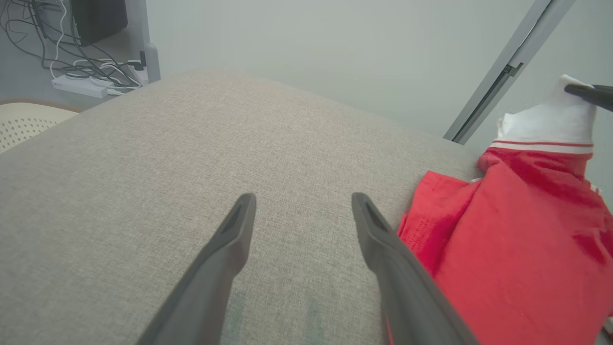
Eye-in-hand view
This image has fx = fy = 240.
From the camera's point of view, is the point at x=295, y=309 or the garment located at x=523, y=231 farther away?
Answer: The garment located at x=523, y=231 is the more distant one.
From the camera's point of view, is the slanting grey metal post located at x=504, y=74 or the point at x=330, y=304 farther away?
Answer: The slanting grey metal post located at x=504, y=74 is the more distant one.
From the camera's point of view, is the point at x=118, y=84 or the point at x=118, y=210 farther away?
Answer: The point at x=118, y=84 is the more distant one.
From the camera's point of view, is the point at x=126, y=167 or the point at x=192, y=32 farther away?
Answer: The point at x=192, y=32 is the more distant one.
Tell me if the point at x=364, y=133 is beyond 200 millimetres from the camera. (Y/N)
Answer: Y
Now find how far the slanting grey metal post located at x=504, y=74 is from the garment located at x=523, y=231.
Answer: It's about 569 millimetres.
